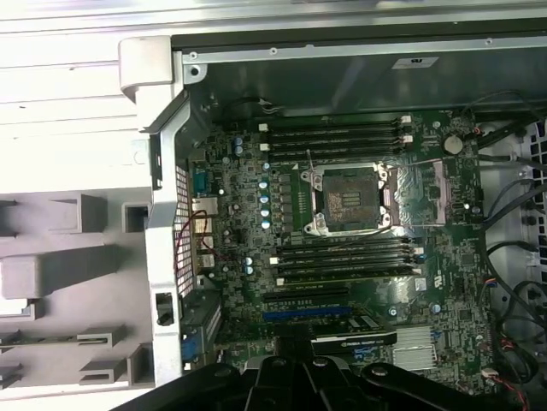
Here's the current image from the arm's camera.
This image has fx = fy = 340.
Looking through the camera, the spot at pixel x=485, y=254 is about 0.353 metres away.
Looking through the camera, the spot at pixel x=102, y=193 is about 0.369 metres away.
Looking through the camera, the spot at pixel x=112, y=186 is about 0.372 metres away.
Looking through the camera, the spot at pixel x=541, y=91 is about 0.323 metres away.
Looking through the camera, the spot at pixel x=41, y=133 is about 0.374 metres away.
